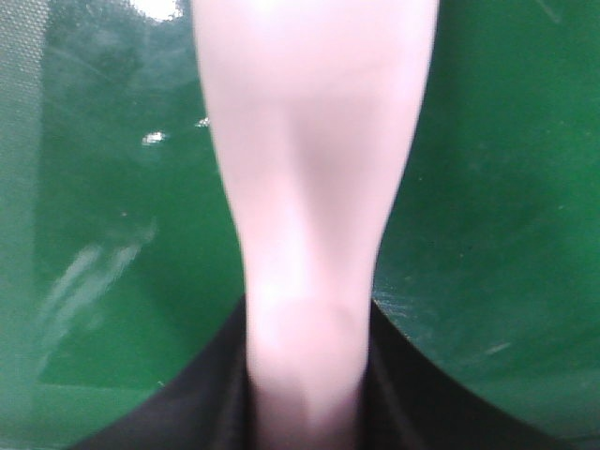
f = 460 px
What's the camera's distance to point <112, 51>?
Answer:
~5.5 in
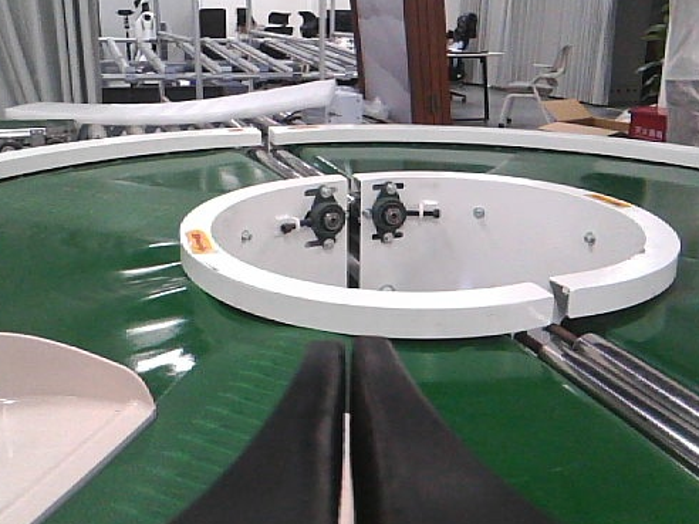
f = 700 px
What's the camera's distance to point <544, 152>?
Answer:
~64.4 in
